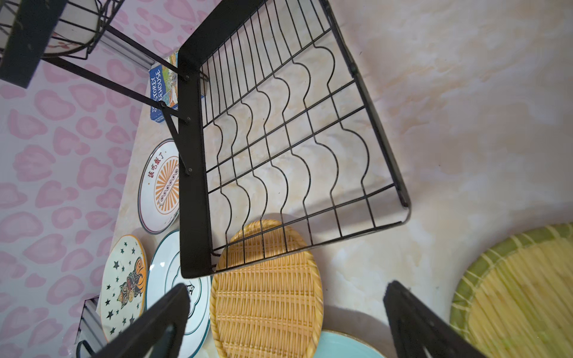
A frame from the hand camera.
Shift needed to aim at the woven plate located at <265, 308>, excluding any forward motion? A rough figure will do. left by 2 centimeters; down by 17 centimeters
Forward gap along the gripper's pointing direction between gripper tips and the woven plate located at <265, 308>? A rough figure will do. ~10 centimeters
